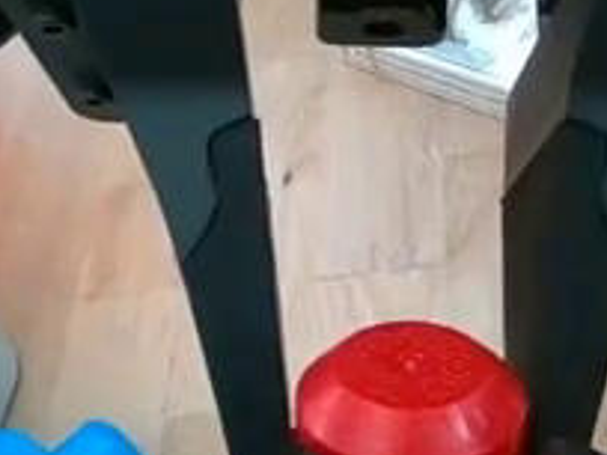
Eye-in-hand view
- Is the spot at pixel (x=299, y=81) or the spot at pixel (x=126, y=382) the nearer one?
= spot at pixel (x=126, y=382)
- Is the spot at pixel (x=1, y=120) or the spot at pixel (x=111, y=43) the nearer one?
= spot at pixel (x=111, y=43)
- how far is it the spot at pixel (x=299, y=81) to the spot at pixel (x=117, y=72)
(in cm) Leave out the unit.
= 27.0
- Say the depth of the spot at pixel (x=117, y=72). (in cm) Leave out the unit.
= 11.9
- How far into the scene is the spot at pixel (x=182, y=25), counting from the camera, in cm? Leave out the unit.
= 11.5
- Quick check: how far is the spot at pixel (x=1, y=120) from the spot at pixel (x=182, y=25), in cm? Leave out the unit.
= 34.6
